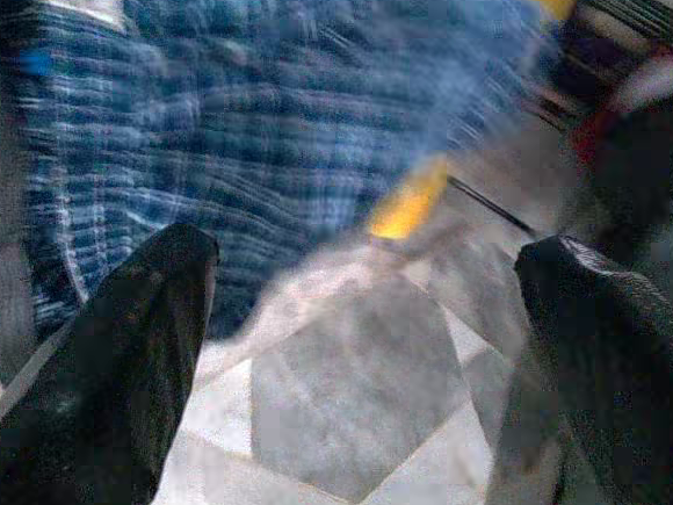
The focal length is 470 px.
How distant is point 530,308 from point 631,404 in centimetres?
3.3

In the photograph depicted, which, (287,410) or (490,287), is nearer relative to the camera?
(287,410)

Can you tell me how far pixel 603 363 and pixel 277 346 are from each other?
2.647 ft

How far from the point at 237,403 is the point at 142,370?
762mm

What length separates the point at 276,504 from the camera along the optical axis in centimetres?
71.6

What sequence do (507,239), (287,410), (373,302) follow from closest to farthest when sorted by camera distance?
(287,410)
(373,302)
(507,239)

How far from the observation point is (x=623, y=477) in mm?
67

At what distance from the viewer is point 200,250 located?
3.46 inches

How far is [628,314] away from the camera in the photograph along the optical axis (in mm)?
66

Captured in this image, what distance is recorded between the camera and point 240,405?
2.551 feet

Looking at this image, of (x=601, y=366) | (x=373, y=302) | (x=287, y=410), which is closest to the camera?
(x=601, y=366)

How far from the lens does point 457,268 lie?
1.074m

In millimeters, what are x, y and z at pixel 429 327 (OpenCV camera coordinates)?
(191, 153, 961)

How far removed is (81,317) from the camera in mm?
63

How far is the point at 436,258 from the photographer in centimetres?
107.3

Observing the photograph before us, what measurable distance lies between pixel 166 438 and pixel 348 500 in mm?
765

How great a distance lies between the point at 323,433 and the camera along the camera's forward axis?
789mm

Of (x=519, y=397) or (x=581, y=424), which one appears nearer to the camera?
(x=581, y=424)

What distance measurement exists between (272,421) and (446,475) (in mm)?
315

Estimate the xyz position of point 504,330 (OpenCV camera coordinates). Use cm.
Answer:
(36.2, 16.7, 101.3)

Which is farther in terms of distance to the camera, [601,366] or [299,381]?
[299,381]

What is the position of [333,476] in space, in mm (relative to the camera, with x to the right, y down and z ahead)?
(-5, 359, 760)

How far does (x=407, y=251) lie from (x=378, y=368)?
295mm
